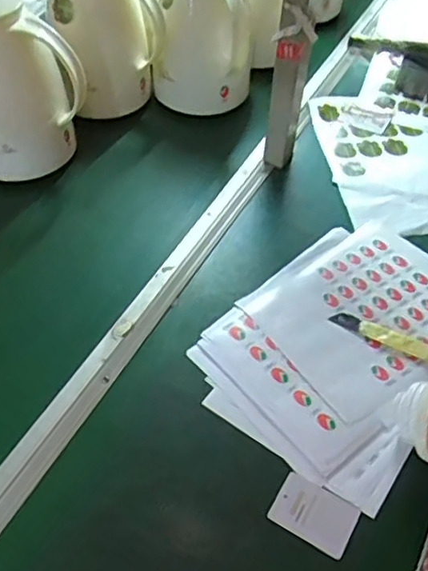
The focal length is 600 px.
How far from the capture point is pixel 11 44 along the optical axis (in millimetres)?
692

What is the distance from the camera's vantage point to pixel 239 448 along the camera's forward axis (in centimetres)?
57.8

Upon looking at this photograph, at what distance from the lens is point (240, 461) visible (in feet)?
1.866

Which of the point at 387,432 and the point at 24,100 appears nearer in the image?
the point at 387,432

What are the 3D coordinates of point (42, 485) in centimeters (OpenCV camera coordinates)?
(-15.7, 18.3, 54.3)

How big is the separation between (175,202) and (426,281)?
437 millimetres

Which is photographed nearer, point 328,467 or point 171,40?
point 328,467

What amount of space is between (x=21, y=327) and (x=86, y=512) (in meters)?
0.510

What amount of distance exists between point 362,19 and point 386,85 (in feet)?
0.792

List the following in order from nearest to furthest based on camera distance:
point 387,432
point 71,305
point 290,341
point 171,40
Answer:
point 387,432 → point 290,341 → point 171,40 → point 71,305

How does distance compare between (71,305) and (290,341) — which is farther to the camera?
(71,305)

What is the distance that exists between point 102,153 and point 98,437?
49.5cm

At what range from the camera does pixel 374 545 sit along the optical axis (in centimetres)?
53.0

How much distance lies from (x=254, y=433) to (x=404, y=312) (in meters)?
0.234

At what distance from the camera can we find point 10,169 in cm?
79.2

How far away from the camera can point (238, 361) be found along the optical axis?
0.637 m

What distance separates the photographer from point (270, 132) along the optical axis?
843 mm

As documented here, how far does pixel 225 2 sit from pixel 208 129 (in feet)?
0.739

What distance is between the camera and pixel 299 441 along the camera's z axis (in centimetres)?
58.2

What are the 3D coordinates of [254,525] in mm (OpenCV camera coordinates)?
(35, 211, 528)

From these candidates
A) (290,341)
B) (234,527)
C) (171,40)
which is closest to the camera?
(234,527)

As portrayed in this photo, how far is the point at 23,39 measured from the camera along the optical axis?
69.7 centimetres

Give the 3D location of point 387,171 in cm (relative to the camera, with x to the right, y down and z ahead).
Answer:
(24.9, -16.4, 88.0)
